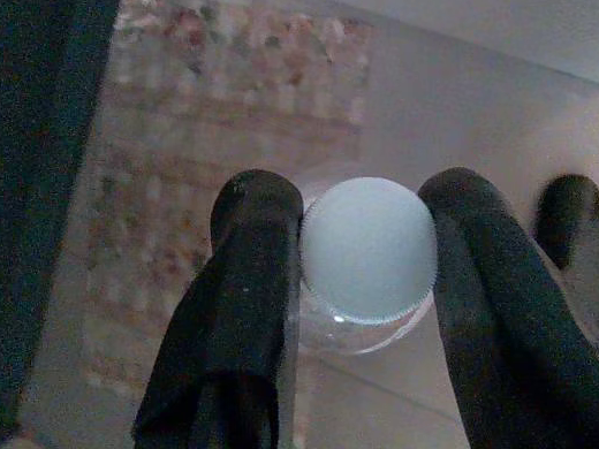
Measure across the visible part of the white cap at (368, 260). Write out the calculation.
Real size: about 2.8 cm
Edge pixels: (368, 177), (368, 324)
Size in pixels = 324 - 177 = 147 px
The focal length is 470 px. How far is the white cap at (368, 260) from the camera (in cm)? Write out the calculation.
Depth = focal length * real size / size in pixels = 470 * 2.8 / 147 = 9.0 cm
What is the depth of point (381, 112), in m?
0.645
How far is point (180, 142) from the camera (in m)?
0.708
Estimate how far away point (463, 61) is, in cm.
61.5
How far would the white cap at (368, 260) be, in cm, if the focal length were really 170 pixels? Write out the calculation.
Depth = focal length * real size / size in pixels = 170 * 2.8 / 147 = 3.2 cm
